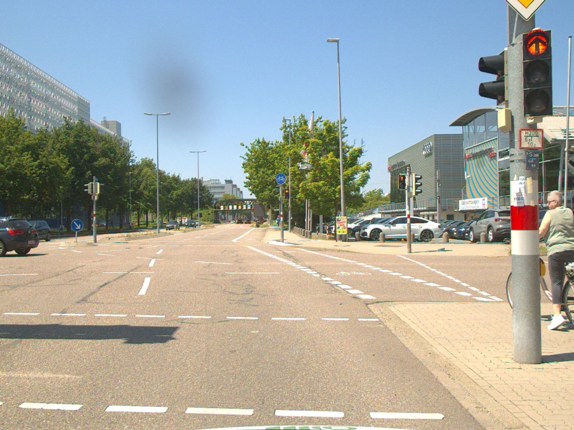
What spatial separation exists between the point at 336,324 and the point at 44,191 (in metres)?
63.9

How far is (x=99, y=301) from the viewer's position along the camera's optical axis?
9775 mm

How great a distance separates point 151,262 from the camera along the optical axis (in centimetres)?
1813

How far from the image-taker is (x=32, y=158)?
6512 centimetres

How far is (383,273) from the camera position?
1456 centimetres

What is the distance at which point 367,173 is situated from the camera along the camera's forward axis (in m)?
32.3

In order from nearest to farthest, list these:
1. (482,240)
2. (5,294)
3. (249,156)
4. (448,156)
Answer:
(5,294) → (482,240) → (249,156) → (448,156)

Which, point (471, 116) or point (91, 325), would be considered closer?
point (91, 325)

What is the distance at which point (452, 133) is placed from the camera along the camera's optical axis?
249ft

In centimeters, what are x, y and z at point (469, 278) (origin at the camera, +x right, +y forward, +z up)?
(425, 1355, -141)

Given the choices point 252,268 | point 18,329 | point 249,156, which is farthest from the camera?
point 249,156

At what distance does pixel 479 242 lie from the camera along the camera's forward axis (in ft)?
85.8

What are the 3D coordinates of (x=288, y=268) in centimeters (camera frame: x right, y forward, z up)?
(3, 1600, -140)

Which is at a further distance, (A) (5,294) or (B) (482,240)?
(B) (482,240)

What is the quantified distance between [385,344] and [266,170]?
187 ft

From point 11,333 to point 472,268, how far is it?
1208 centimetres

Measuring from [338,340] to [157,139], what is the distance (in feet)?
151

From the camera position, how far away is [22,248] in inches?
817

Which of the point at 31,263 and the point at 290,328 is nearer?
the point at 290,328

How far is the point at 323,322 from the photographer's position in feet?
26.8

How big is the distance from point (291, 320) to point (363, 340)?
1.51 metres

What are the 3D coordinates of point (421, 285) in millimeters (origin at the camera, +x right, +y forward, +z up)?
(2843, 12302, -1419)

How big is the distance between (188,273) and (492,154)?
47.1m
